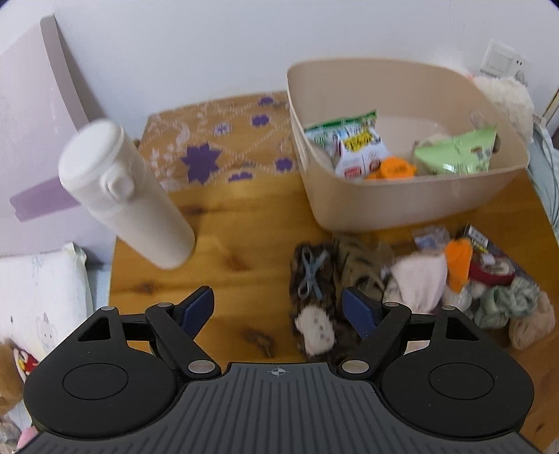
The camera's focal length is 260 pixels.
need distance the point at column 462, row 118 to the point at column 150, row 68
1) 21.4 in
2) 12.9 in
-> 1) 21.4 in
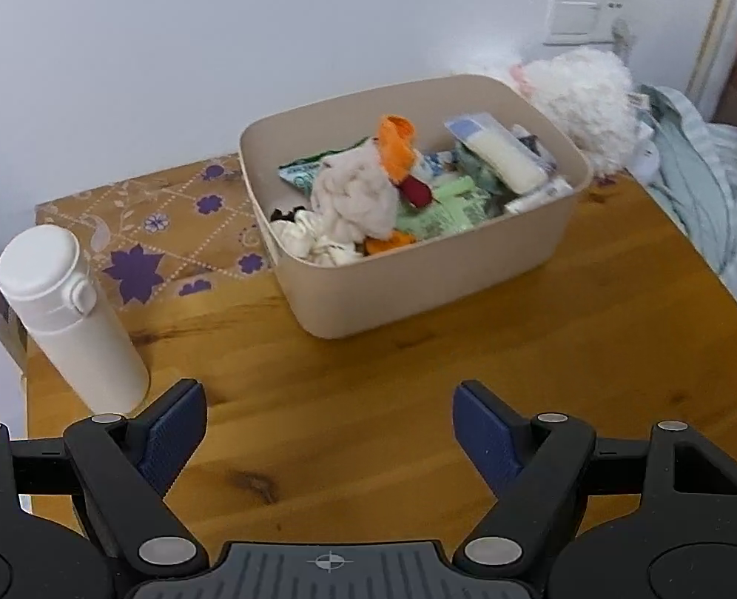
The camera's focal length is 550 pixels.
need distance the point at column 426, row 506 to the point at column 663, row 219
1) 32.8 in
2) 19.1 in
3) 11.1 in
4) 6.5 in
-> 2) 19.1 in
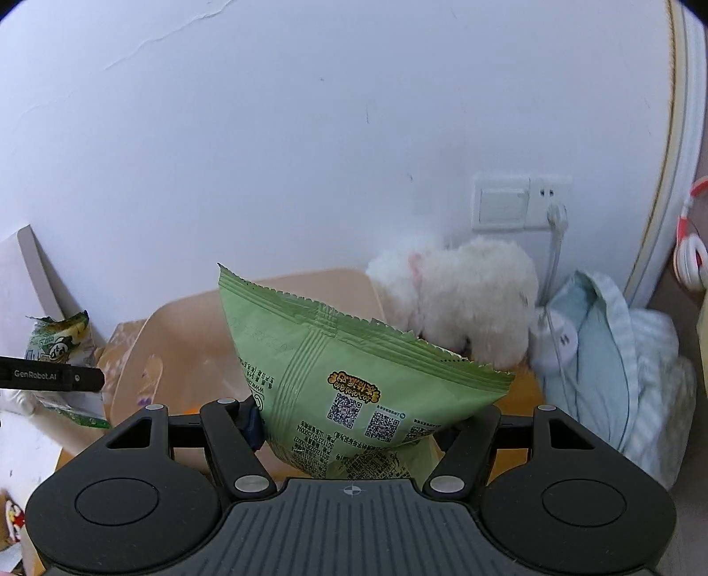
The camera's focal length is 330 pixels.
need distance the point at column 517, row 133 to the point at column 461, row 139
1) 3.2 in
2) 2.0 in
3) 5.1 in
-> 1) 3.2 in
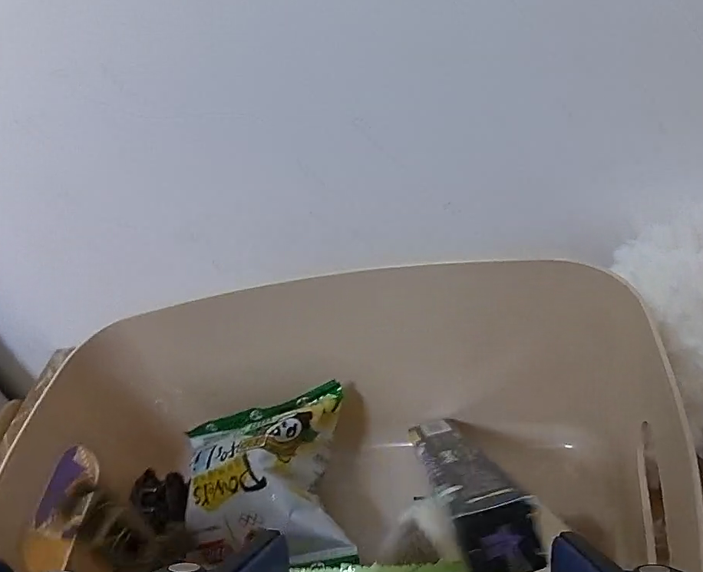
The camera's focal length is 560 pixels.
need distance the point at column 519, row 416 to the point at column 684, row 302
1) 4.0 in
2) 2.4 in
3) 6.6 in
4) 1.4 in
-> 1) 4.0 in
